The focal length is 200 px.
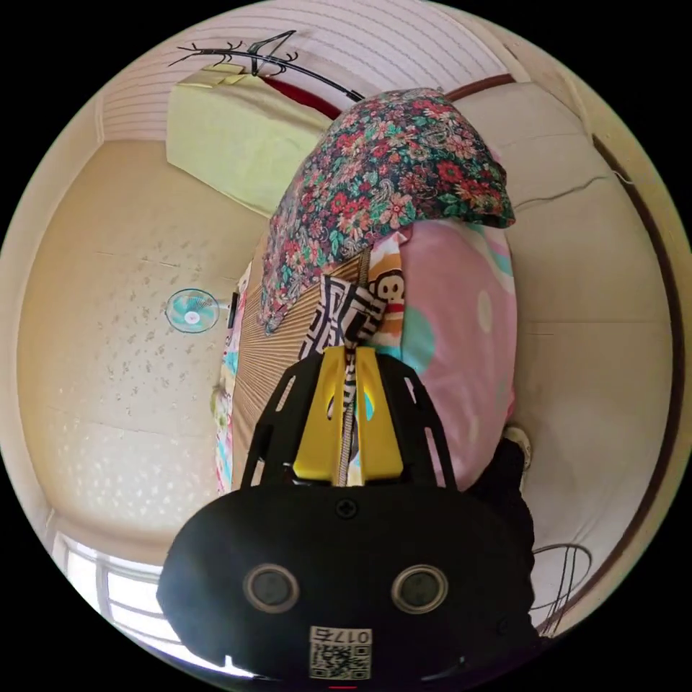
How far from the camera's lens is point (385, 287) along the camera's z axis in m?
0.13
